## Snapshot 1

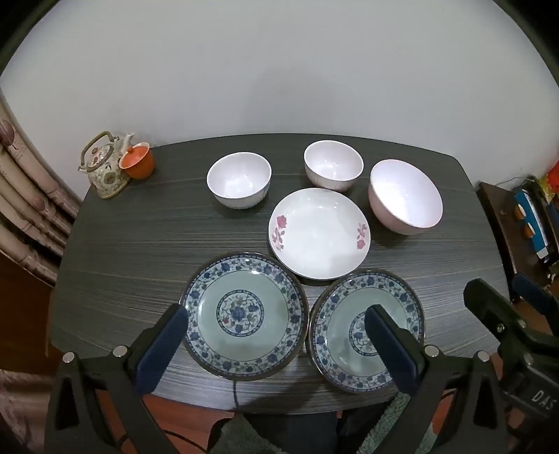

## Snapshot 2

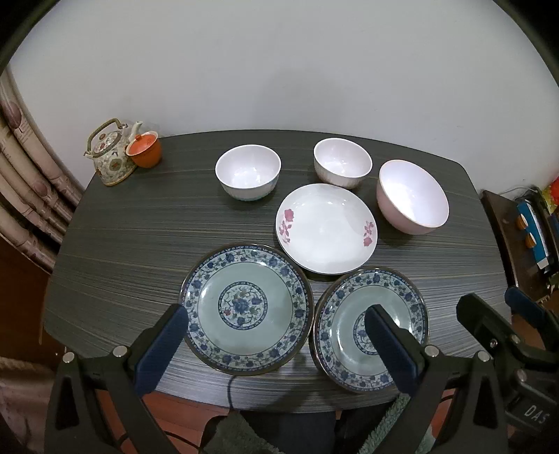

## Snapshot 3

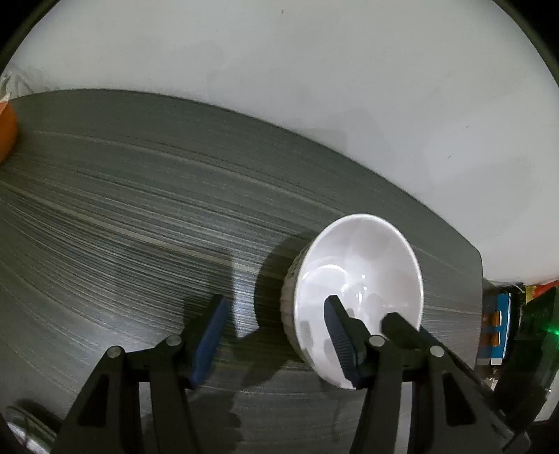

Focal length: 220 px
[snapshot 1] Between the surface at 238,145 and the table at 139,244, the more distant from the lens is the surface at 238,145.
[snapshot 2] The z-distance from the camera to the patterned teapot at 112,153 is 15 in.
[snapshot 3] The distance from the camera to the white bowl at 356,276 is 6 in.
